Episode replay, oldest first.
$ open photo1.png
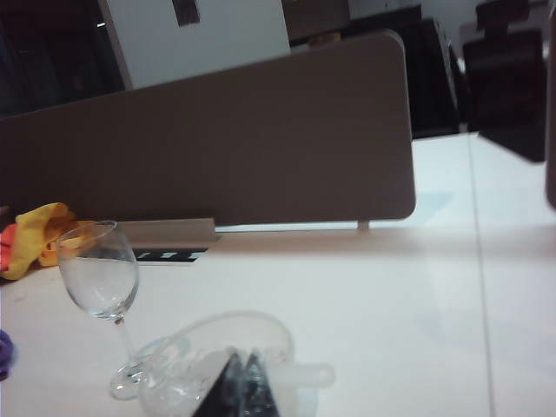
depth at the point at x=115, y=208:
100 cm
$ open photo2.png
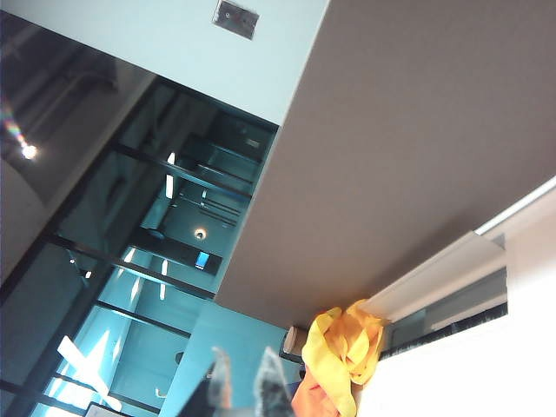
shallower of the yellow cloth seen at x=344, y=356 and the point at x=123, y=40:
The yellow cloth seen at x=344, y=356
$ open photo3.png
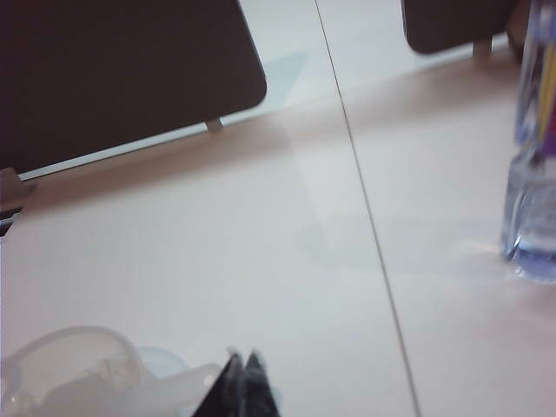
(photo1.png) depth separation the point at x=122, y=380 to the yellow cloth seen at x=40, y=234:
43 cm
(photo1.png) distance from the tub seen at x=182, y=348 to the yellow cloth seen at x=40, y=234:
67 cm
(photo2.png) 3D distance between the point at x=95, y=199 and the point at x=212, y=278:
179 cm
